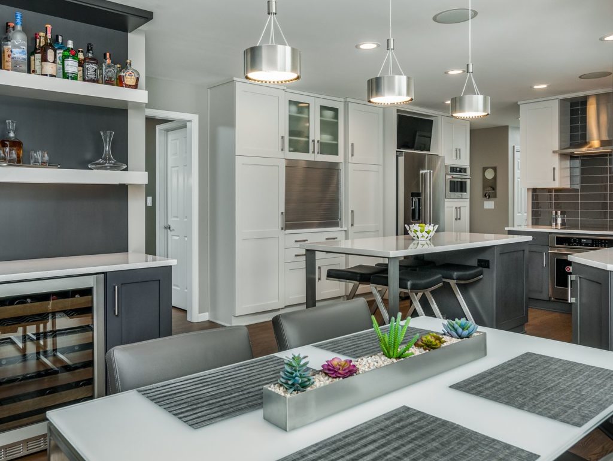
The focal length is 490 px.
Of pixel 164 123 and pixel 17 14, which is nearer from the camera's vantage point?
pixel 17 14

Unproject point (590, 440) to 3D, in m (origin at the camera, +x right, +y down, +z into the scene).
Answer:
(1.46, 1.07, 2.51)

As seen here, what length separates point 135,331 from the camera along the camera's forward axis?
2.76 m

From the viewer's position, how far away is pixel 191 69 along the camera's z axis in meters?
4.54

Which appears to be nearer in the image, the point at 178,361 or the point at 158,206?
the point at 178,361

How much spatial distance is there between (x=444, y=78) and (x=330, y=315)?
382 cm

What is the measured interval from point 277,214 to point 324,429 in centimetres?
421

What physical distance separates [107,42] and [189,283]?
2649mm

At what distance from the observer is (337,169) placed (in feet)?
19.0

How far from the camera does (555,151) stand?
18.5 feet

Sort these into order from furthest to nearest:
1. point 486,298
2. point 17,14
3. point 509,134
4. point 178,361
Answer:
point 509,134, point 486,298, point 17,14, point 178,361

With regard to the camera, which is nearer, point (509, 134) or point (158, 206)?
point (158, 206)

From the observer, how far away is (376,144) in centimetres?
611

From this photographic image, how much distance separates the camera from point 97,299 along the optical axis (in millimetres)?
2598

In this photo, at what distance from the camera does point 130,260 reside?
114 inches

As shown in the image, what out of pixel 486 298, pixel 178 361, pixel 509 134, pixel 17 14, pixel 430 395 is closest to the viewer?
pixel 430 395

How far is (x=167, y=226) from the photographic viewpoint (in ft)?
18.7

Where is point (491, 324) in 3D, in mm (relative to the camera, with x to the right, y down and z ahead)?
(1562, 787, 4121)

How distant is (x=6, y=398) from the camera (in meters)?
2.34

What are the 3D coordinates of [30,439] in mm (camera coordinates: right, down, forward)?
(-1362, 1029, 2414)

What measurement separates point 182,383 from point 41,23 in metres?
2.75

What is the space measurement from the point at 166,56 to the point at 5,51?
1.59 metres

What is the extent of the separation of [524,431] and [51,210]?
117 inches
